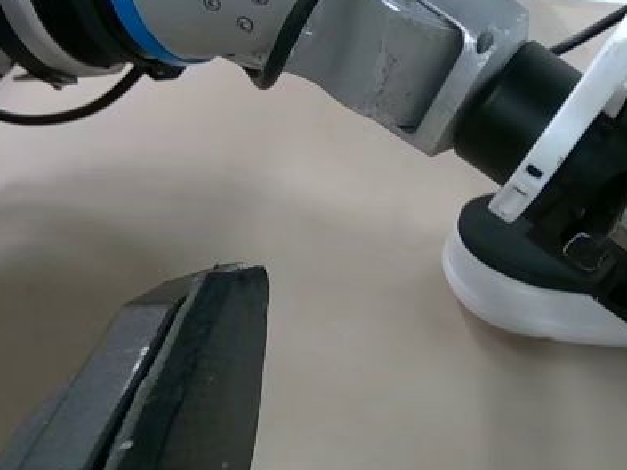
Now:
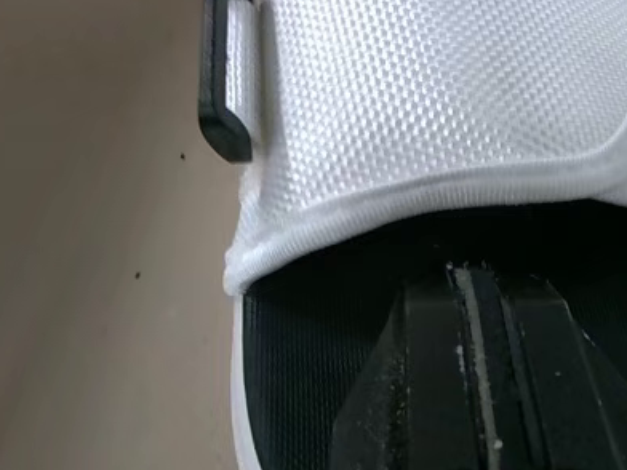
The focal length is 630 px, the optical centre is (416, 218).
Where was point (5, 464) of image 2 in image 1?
out of view
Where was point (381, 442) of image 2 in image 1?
on the gripper
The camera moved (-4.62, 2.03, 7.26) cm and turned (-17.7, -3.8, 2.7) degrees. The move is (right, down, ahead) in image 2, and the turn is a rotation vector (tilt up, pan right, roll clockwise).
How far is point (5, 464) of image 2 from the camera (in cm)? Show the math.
Match in image 1: out of view, so can't triangulate
Estimated depth ≈ 10.6 cm
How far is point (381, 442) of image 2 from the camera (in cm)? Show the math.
Match in image 1: it moves with the camera, so can't triangulate
Estimated depth ≈ 6.1 cm
